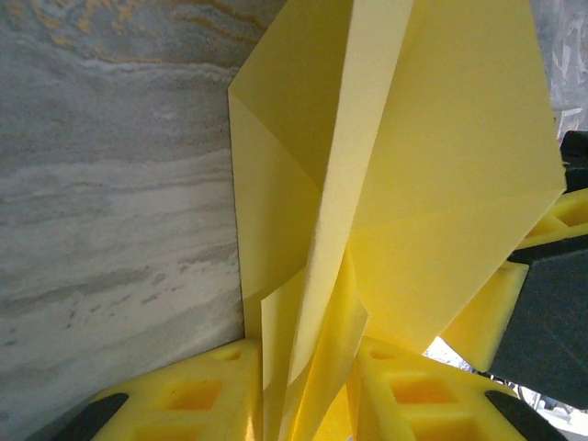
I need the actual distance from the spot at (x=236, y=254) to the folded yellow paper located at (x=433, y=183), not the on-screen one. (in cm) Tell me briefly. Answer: Somewhere around 4.5 centimeters.
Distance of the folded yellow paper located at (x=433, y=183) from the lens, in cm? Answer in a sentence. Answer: I'd say 7.1 centimeters.
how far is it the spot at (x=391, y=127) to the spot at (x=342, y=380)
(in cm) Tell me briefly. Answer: 5.3 centimeters or so.
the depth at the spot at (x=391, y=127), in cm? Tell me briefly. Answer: Roughly 6.9 centimeters from the viewpoint.
